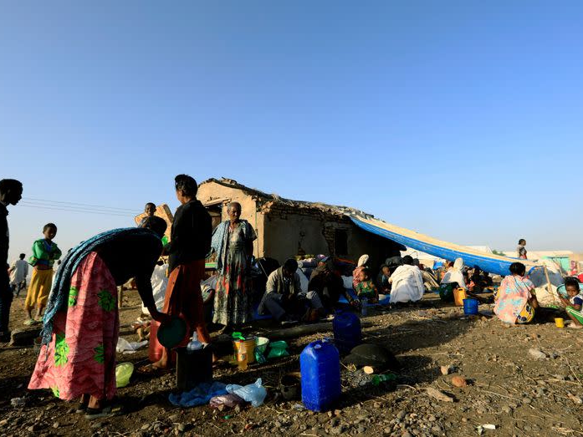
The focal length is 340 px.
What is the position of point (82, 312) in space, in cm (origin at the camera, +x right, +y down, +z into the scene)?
(-138, 63, 224)

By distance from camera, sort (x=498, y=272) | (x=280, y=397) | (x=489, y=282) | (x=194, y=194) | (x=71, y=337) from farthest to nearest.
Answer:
(x=489, y=282) > (x=498, y=272) > (x=194, y=194) > (x=280, y=397) > (x=71, y=337)

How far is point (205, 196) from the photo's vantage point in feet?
39.4

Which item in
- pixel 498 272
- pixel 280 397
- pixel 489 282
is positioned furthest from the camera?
pixel 489 282

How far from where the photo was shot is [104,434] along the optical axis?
2282 millimetres

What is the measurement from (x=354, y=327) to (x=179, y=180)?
8.70 feet

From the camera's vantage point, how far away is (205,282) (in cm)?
650

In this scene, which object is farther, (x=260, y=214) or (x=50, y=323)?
(x=260, y=214)

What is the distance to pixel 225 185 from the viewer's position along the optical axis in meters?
11.2

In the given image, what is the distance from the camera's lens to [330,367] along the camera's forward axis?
2632mm

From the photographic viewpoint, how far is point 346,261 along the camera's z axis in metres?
11.0

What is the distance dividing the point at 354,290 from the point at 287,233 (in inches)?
125

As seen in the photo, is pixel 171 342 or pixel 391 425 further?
pixel 171 342

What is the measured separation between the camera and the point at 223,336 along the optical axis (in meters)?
4.07

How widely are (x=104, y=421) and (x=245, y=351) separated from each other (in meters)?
1.39

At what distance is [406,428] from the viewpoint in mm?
2356

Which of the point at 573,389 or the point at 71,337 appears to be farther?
the point at 573,389

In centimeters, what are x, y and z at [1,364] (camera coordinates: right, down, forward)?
(-313, 158, 362)

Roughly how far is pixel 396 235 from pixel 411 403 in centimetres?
888

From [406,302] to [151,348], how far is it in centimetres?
565

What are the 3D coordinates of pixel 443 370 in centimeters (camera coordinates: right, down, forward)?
(150, 151, 340)

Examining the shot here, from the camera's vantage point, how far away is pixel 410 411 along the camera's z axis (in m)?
2.60

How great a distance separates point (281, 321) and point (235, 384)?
284 centimetres
